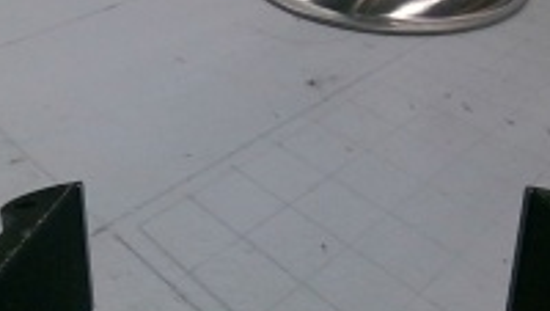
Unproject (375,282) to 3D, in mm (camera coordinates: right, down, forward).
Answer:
(27, 34, 162)

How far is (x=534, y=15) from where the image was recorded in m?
0.301

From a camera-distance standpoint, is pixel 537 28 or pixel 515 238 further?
pixel 537 28

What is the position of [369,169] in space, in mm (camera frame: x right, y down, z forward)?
(31, 5, 201)

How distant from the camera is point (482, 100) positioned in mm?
237

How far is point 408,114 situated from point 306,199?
0.064m

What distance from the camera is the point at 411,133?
21.8cm

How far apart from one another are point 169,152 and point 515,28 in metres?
0.180

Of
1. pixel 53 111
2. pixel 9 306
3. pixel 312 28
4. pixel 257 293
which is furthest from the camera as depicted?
pixel 312 28

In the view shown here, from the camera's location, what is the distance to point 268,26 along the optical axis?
281 mm

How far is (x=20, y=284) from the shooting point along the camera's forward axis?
0.243ft

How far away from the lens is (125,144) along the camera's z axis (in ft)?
0.676

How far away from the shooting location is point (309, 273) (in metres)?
0.163

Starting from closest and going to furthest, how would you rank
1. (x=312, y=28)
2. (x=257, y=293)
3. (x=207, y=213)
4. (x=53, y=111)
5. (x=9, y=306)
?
(x=9, y=306)
(x=257, y=293)
(x=207, y=213)
(x=53, y=111)
(x=312, y=28)

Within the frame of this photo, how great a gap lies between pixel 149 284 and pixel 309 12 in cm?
17.2

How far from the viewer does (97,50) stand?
0.843 feet

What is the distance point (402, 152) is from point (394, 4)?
107 millimetres

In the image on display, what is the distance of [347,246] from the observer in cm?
17.2

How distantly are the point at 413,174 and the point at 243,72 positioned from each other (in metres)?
0.086

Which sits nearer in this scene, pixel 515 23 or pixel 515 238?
pixel 515 238

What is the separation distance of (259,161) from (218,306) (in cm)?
6.2

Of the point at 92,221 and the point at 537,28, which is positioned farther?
the point at 537,28

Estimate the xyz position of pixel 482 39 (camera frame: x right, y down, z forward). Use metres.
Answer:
(0.093, -0.052, 0.278)
